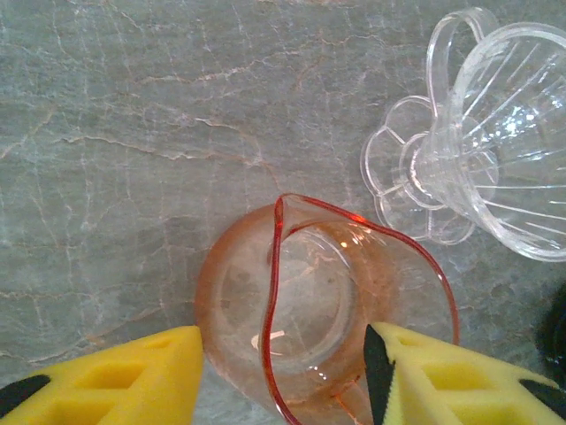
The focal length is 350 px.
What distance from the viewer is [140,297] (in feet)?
0.575

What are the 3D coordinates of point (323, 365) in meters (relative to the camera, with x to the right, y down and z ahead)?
(0.026, 0.088, 0.200)

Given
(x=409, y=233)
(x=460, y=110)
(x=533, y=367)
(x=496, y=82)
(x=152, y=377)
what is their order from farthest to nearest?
(x=533, y=367)
(x=409, y=233)
(x=496, y=82)
(x=460, y=110)
(x=152, y=377)

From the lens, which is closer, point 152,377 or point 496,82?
point 152,377

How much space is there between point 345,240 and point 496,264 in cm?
12.0

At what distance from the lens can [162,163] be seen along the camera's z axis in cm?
18.3

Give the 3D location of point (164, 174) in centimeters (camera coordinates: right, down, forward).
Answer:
(-6.0, -2.0, 18.3)

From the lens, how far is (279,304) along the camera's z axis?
0.642ft

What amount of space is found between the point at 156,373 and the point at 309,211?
14.7 centimetres

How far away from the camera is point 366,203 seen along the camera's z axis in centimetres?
21.7

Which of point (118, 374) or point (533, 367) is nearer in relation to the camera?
point (118, 374)

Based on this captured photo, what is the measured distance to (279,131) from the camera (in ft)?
0.669

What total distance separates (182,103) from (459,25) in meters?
0.208

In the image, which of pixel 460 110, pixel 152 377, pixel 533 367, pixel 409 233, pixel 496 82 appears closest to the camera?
pixel 152 377

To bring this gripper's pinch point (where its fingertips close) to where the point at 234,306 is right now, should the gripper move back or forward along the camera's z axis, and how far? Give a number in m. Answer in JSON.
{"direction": "forward", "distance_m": 0.095}

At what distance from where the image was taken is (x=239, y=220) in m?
0.193

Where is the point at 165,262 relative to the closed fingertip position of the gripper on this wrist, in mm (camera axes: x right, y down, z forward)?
(-60, -9, 86)

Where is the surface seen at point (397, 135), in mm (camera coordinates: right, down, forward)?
(76, -50, 223)

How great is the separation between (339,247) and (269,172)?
0.061 metres

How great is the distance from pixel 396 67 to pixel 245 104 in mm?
109

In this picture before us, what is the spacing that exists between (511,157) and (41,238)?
10.12 inches

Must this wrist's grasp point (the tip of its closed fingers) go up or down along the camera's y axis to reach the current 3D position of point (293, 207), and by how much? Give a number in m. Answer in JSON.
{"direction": "up", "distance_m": 0.038}

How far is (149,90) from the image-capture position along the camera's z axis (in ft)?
0.604

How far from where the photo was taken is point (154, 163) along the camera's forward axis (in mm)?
182

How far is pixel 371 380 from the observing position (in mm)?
88

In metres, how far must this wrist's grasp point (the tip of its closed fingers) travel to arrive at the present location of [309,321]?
0.111

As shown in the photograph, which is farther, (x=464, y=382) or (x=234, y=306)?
(x=234, y=306)
